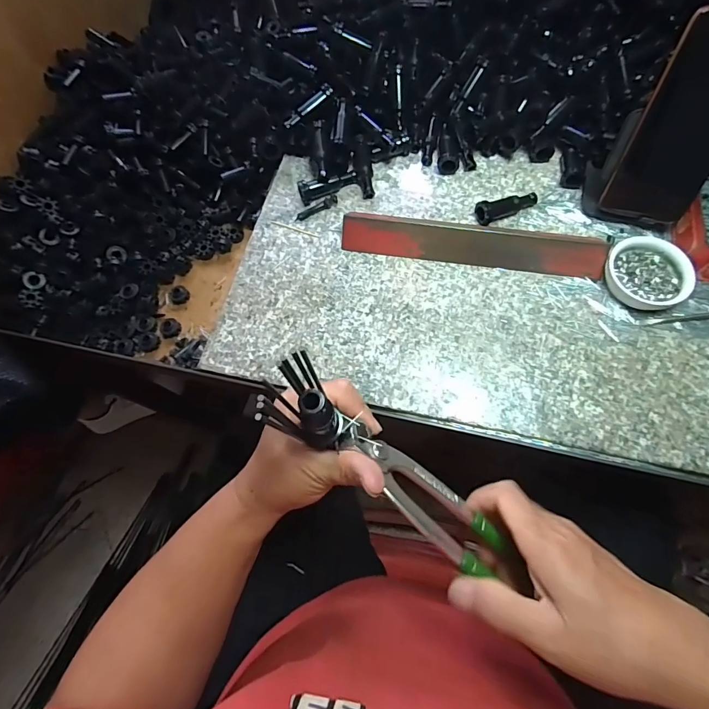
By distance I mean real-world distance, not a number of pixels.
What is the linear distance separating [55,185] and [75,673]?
42.9 centimetres

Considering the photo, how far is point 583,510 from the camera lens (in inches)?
31.06

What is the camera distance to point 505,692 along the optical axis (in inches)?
11.25

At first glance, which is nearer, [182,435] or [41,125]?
[41,125]

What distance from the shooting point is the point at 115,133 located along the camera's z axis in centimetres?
43.4

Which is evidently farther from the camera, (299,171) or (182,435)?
(182,435)

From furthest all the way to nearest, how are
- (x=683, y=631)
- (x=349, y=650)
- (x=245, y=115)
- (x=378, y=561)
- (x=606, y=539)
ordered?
(x=606, y=539), (x=378, y=561), (x=245, y=115), (x=349, y=650), (x=683, y=631)

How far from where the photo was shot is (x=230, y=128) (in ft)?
1.487

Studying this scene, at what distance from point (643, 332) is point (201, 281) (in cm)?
45.2

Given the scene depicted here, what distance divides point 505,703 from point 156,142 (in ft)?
1.887

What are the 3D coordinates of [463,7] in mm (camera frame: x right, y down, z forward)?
(125, -399, 426)

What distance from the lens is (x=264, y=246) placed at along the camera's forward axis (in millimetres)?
439

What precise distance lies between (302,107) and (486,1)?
0.799 feet

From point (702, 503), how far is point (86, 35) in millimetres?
1146

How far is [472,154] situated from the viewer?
45.2 centimetres

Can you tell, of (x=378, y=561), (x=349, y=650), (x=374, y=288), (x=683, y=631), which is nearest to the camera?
(x=683, y=631)

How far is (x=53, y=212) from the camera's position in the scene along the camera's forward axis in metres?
0.432

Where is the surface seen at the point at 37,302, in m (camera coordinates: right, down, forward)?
(-0.320, -0.057, 0.433)

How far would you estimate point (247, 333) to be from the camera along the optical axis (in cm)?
40.6

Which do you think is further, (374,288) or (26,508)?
(26,508)

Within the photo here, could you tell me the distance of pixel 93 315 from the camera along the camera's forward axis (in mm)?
438

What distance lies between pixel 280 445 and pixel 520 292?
0.272m

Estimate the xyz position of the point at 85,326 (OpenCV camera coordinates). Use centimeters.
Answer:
(-27.6, -3.3, 43.8)
